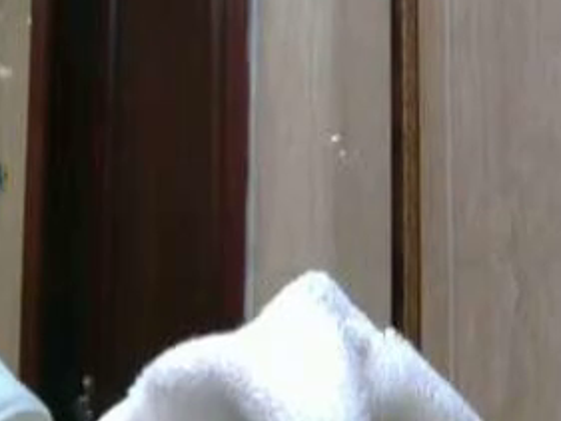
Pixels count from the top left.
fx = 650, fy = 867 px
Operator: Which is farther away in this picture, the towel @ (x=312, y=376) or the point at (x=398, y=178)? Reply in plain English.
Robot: It would be the point at (x=398, y=178).
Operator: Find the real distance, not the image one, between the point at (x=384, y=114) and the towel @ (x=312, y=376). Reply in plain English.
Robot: Straight line: 74.6 centimetres.
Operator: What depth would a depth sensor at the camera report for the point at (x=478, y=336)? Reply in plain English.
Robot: It's about 77.6 centimetres away.
